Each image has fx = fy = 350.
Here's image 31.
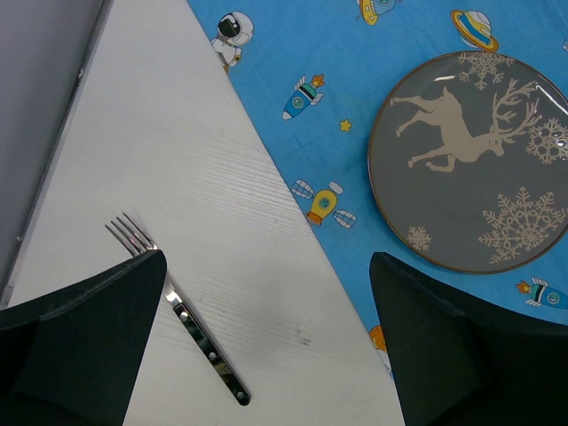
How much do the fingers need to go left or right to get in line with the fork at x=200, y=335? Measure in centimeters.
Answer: 7.0 cm to the left.
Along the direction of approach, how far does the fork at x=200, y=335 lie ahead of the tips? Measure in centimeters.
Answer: About 3.9 cm.
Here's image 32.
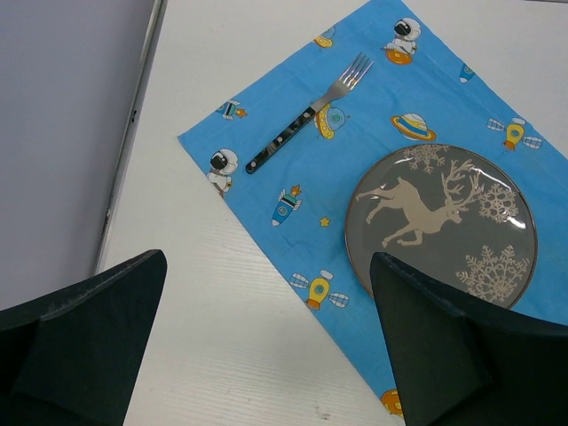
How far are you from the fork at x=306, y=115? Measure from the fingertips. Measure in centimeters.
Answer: About 32.8 cm.
